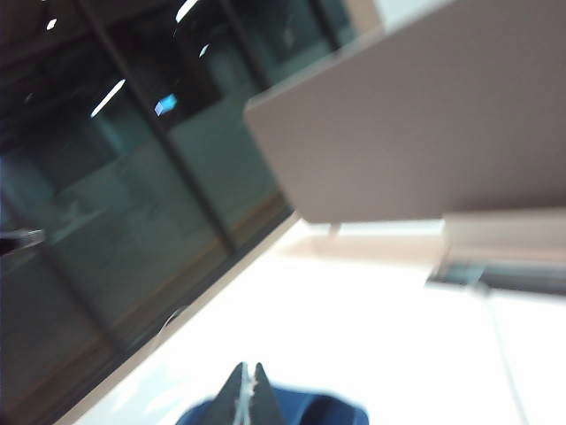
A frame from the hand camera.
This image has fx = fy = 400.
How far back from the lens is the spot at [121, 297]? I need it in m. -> The depth is 2.844 meters.
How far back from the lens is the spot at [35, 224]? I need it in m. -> The depth is 2.568 meters.
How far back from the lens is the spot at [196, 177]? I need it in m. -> The depth is 3.180 meters.
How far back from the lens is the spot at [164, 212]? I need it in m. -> The depth is 3.033 meters.
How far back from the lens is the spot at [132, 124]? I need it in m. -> The depth is 2.936 meters.
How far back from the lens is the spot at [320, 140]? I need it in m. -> The depth is 0.780 meters.
